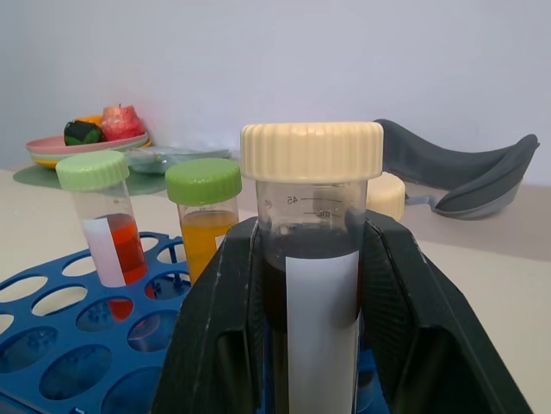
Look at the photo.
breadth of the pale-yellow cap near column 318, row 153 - 0.5 inches
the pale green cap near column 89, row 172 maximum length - 1.3 inches
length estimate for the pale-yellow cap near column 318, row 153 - 1.2 inches
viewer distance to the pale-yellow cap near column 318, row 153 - 2.6 inches
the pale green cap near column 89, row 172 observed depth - 6.6 inches
